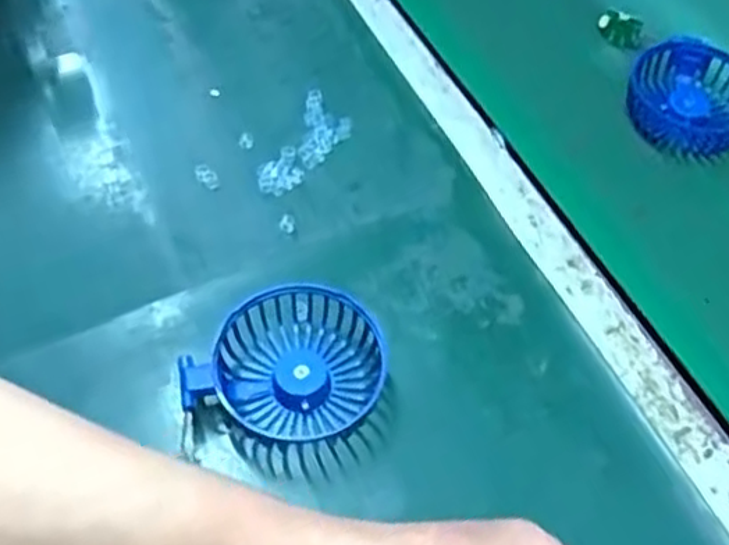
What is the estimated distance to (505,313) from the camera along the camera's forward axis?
0.486 m

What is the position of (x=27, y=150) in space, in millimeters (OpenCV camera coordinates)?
(-232, -84, 579)

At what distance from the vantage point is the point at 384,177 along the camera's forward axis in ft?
1.757

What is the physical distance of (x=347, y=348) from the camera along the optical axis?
1.522 feet

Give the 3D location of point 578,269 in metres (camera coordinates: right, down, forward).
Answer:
(0.131, -0.002, 0.508)

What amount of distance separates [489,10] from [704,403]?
366 millimetres

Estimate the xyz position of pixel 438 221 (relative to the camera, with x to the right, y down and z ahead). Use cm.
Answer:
(4.7, -3.2, 52.2)

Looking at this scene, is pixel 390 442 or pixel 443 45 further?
pixel 443 45

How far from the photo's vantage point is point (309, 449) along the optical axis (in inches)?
17.21

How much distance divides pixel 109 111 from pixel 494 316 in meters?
0.293

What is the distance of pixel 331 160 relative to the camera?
54.4cm

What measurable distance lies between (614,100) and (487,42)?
11.9 cm

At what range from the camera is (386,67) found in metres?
0.573

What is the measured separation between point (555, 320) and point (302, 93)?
23.4 cm

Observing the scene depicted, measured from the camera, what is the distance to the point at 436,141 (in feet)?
1.798

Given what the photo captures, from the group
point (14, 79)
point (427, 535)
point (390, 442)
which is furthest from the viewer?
point (14, 79)

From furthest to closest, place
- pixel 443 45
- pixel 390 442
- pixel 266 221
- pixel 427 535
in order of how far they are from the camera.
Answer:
1. pixel 443 45
2. pixel 266 221
3. pixel 390 442
4. pixel 427 535

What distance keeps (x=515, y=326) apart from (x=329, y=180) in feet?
0.501

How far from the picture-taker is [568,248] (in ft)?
1.695

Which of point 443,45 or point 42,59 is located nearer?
point 42,59

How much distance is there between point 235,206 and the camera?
20.72 inches

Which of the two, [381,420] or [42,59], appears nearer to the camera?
[381,420]

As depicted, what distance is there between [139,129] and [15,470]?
0.316 meters
